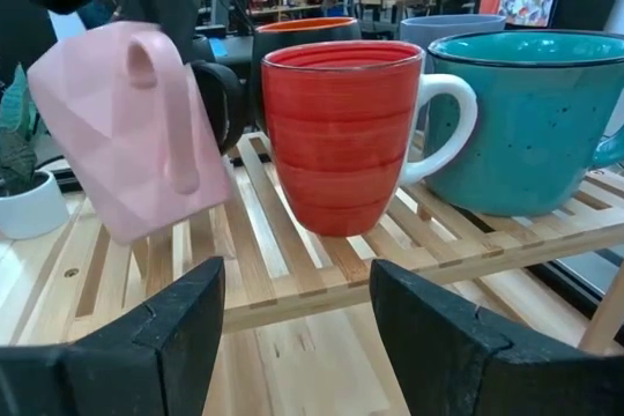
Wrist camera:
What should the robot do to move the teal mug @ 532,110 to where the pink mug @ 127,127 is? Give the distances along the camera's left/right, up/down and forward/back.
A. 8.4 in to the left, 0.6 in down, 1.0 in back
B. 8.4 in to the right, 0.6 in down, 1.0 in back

A

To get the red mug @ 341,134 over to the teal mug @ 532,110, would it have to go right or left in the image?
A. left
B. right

B

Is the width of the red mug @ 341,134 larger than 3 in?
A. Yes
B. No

A

